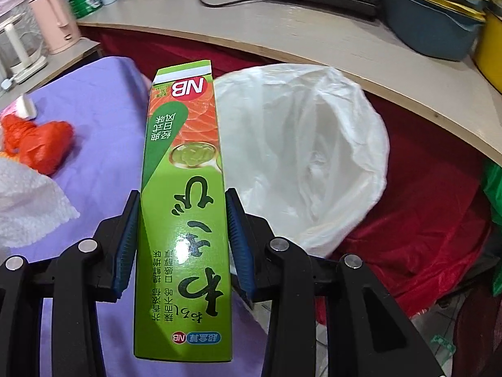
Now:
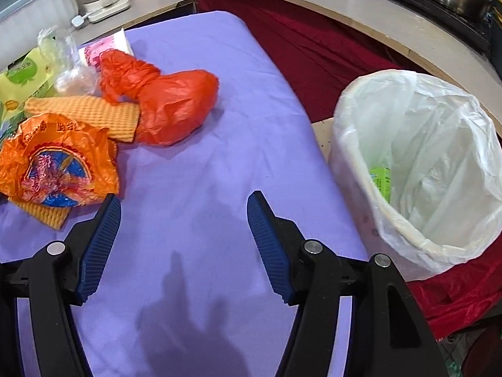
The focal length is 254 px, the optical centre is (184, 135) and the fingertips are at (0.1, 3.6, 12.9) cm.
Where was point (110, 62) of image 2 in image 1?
[5, 125]
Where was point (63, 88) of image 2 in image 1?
out of view
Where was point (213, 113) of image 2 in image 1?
[74, 150]
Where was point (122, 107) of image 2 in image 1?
[16, 156]
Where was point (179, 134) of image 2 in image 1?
[44, 171]
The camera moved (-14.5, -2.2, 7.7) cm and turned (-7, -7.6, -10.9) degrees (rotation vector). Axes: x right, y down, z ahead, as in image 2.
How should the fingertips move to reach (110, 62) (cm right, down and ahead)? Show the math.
Match in image 1: (5, 125)
Lens distortion: too large to triangulate
Depth by eye ≈ 29.0 cm
Right of the camera ≈ -9.0 cm
Down from the camera ≈ -8.8 cm
From the fingertips = (right, down, depth) - fingertips = (-9.0, -8.8, 29.0) - (0.1, 3.6, 12.9) = (-9.1, -12.4, 16.1) cm
Between the fingers? no
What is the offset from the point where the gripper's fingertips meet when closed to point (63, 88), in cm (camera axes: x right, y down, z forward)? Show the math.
Match in image 1: out of view, so can't triangulate
Depth by eye ≈ 28.7 cm
Right of the camera ≈ -15.2 cm
Down from the camera ≈ -5.8 cm
From the fingertips = (right, down, depth) - fingertips = (-15.2, -5.8, 28.7) - (0.1, 3.6, 12.9) = (-15.3, -9.4, 15.8) cm
Between the fingers? no
